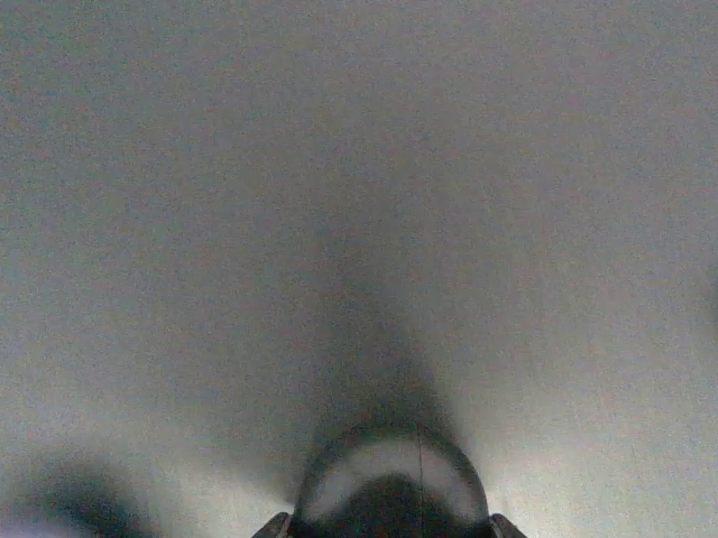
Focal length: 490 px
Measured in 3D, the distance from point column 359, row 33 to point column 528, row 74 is 4.1 centimetres.
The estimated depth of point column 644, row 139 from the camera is 11.3 centimetres.
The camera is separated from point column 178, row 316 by 11.6 centimetres.
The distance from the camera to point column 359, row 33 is 11.4 centimetres.
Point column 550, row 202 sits 11.4 centimetres from the camera.
